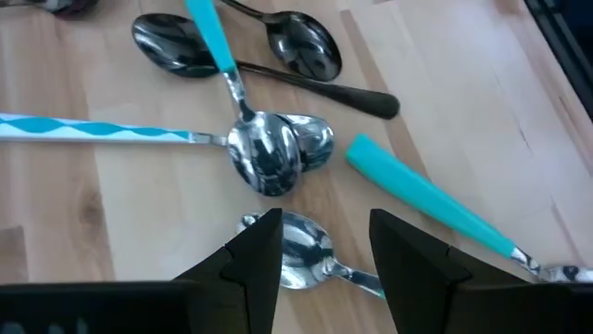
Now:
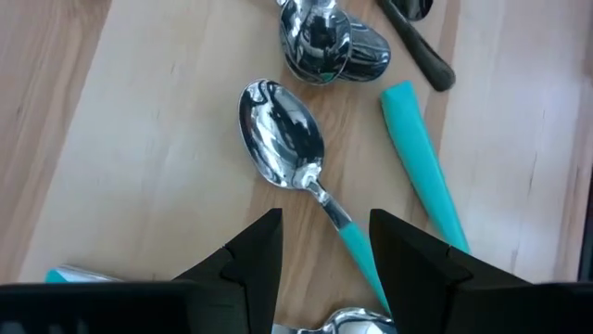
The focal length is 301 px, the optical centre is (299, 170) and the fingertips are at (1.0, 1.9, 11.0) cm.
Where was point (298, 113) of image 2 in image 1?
[291, 227]
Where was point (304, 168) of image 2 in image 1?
[318, 264]
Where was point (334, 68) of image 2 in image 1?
[290, 180]
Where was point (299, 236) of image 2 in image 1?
[351, 316]
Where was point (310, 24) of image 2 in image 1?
[256, 158]
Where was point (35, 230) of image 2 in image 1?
out of view
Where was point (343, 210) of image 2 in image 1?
[369, 273]
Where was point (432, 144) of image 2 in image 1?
[418, 173]
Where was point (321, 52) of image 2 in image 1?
[275, 176]
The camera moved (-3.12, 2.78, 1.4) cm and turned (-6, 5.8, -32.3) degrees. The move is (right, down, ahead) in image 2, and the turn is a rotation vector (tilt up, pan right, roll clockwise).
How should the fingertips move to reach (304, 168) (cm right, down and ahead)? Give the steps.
Match in image 1: (318, 264)
Lens distortion: small
Without the rotation = (318, 264) rotated by (6, -5.8, 32.3) degrees = (245, 220)
Disparity in x = 245 − 304 = -59 px
Pixels from centre = 245 − 299 = -54 px
Depth = (focal length × move right − pixels from centre × move ahead) / disparity = (301 × (-3.12) − (-54) × 1.4) / (-59) = (-939.12 − (-75.6)) / (-59) = -863.52 / (-59) = 14.6 cm
Right of the camera = (x − centre x) × depth / focal length = (304 − 299) × 14.6 / 301 = 0.2 cm
Down from the camera = (y − centre y) × depth / focal length = (168 − 170) × 14.6 / 301 = -0.1 cm
From the fingertips = (right, down, depth) − fingertips = (0.2, -0.1, 14.6) − (1.0, 1.9, 11.0) = (-0.8, -2.0, 3.6) cm
If I closed now, would that point be between the fingertips? no
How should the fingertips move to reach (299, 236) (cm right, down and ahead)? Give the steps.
Match in image 1: (351, 316)
Lens distortion: small
Without the rotation = (351, 316) rotated by (6, -5.8, 32.3) degrees = (246, 277)
Disparity in x = 246 − 299 = -53 px
Pixels from centre = 246 − 299 = -53 px
Depth = (focal length × move right − pixels from centre × move ahead) / disparity = (301 × (-3.12) − (-53) × 1.4) / (-53) = (-939.12 − (-74.2)) / (-53) = -864.92 / (-53) = 16.3 cm
Right of the camera = (x − centre x) × depth / focal length = (299 − 299) × 16.3 / 301 = 0.0 cm
Down from the camera = (y − centre y) × depth / focal length = (236 − 170) × 16.3 / 301 = 3.6 cm
From the fingertips = (right, down, depth) − fingertips = (0.0, 3.6, 16.3) − (1.0, 1.9, 11.0) = (-1.0, 1.7, 5.3) cm
If I closed now, would that point be between the fingertips? no
